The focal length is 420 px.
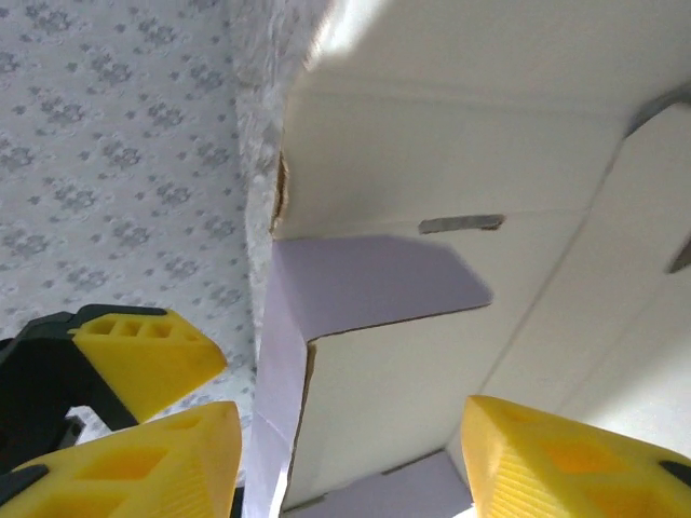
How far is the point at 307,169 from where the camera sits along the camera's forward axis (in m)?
0.108

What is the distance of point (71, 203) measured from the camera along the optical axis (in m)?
0.584

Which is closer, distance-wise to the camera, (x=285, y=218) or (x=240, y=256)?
(x=285, y=218)

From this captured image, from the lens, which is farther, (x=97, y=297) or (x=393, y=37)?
(x=97, y=297)

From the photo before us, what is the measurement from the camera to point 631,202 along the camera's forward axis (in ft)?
0.544

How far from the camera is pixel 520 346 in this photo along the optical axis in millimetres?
222

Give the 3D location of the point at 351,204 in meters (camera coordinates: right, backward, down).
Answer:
(0.001, -0.123, -0.016)

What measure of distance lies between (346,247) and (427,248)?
0.028 meters

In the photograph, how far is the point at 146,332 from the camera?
0.612ft

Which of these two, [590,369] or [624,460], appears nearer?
[624,460]

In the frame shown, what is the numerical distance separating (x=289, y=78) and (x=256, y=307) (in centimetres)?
35.4

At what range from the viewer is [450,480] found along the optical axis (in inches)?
11.14

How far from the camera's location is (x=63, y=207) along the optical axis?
1.902 ft

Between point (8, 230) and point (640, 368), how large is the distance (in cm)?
69.2

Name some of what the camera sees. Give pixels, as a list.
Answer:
- cream panel (432, 367)

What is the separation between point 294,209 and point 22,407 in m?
0.149

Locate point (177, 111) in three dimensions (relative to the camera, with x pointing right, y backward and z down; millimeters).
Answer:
(-256, -635, -224)

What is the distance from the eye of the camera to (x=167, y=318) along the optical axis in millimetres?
196
